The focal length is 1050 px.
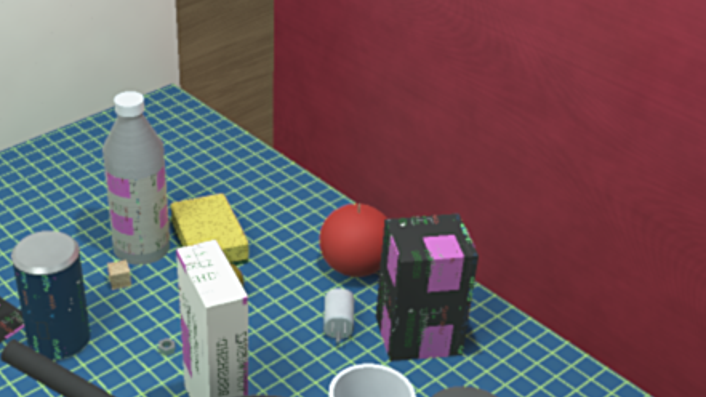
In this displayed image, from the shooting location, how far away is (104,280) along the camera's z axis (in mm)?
1145

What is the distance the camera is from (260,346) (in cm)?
107.6

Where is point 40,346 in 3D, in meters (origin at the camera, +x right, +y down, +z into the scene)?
(-0.313, 0.149, 1.026)

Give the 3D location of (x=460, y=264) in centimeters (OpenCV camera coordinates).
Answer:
(10.0, 6.3, 101.1)

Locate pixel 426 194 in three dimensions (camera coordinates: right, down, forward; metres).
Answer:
(0.102, -0.005, 1.509)

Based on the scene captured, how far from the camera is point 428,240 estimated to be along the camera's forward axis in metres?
1.022

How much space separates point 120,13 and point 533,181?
57.9 cm

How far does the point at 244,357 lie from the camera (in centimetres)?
91.5

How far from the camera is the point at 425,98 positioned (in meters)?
1.437

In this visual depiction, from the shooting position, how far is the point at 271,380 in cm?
103.8

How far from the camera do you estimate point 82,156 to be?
4.412 ft

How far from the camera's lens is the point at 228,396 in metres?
0.934

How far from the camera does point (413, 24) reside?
55.14 inches
